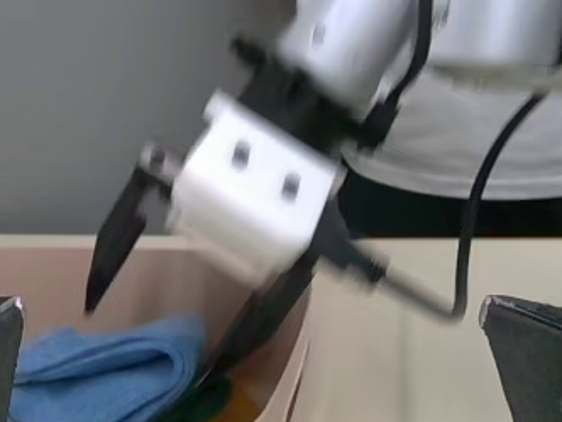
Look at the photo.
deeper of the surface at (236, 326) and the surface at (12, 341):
the surface at (236, 326)
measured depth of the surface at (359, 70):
27 centimeters
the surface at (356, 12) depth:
27 centimeters
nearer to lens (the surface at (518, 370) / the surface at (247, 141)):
the surface at (518, 370)
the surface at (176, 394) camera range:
34 centimeters
